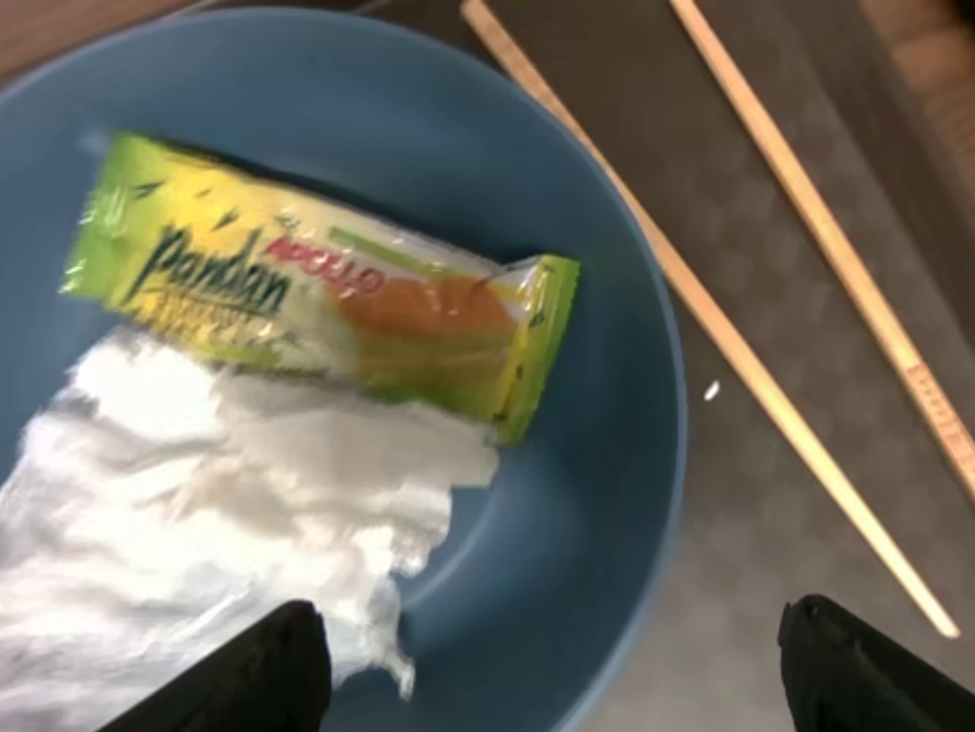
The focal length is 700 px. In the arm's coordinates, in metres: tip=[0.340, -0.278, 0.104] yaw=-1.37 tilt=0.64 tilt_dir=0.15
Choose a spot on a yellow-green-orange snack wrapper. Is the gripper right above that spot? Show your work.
Yellow-green-orange snack wrapper: at (283, 283)
Going straight down, the gripper lands at: (532, 576)
Error right in the picture ~ -0.067 m
Error up in the picture ~ 0.076 m
Picture right, in the arm's axes = (cos(yaw), sin(yaw)) = (cos(-1.37), sin(-1.37)) = (0.199, -0.980)
Picture up, in the arm's axes = (-sin(yaw), cos(yaw)) = (0.980, 0.199)
Move = error right * picture right + error up * picture up = -0.067 * (0.199, -0.980) + 0.076 * (0.980, 0.199) = (0.061, 0.081) m
Target = tip + move = (0.340, -0.278) + (0.061, 0.081) = (0.401, -0.197) m
Distance to move = sqrt(0.061**2 + 0.081**2) = 0.101 m
Lined up (within 0.02 m)? 0.101 >= 0.02, so no
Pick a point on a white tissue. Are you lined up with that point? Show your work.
White tissue: at (212, 496)
Going straight down, the gripper lands at: (532, 576)
Error right in the picture ~ -0.082 m
Error up in the picture ~ 0.020 m
Picture right, in the arm's axes = (cos(yaw), sin(yaw)) = (cos(-1.37), sin(-1.37)) = (0.199, -0.980)
Picture up, in the arm's axes = (-sin(yaw), cos(yaw)) = (0.980, 0.199)
Move = error right * picture right + error up * picture up = -0.082 * (0.199, -0.980) + 0.020 * (0.980, 0.199) = (0.003, 0.084) m
Target = tip + move = (0.340, -0.278) + (0.003, 0.084) = (0.343, -0.194) m
Distance to move = sqrt(0.003**2 + 0.084**2) = 0.084 m
Lined up (within 0.02 m)? 0.084 >= 0.02, so no
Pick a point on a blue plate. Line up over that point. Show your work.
Blue plate: at (313, 93)
Going straight down, the gripper lands at: (532, 576)
Error right in the picture ~ -0.060 m
Error up in the picture ~ 0.126 m
Picture right, in the arm's axes = (cos(yaw), sin(yaw)) = (cos(-1.37), sin(-1.37)) = (0.199, -0.980)
Picture up, in the arm's axes = (-sin(yaw), cos(yaw)) = (0.980, 0.199)
Move = error right * picture right + error up * picture up = -0.060 * (0.199, -0.980) + 0.126 * (0.980, 0.199) = (0.112, 0.084) m
Target = tip + move = (0.340, -0.278) + (0.112, 0.084) = (0.452, -0.194) m
Distance to move = sqrt(0.112**2 + 0.084**2) = 0.140 m
Already lined up (within 0.02 m)? 0.140 >= 0.02, so no
